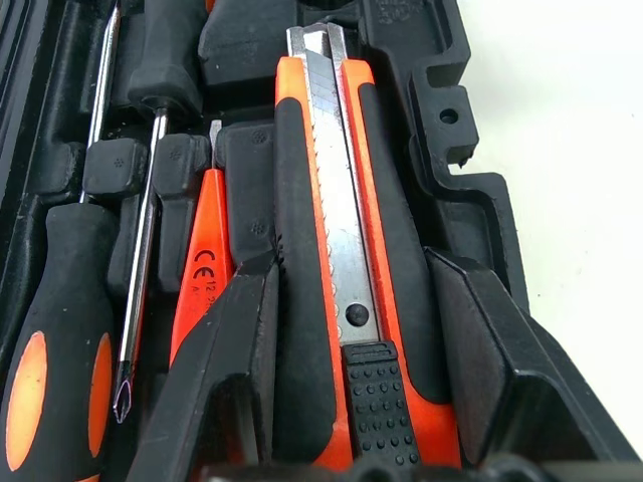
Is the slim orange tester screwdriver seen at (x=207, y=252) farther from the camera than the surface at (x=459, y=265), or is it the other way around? slim orange tester screwdriver seen at (x=207, y=252)
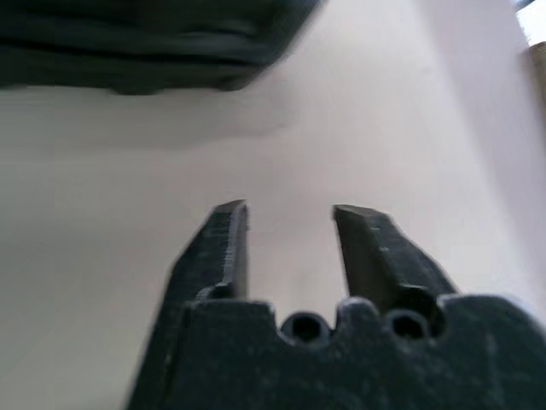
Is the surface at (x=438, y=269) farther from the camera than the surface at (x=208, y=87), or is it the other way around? surface at (x=208, y=87)
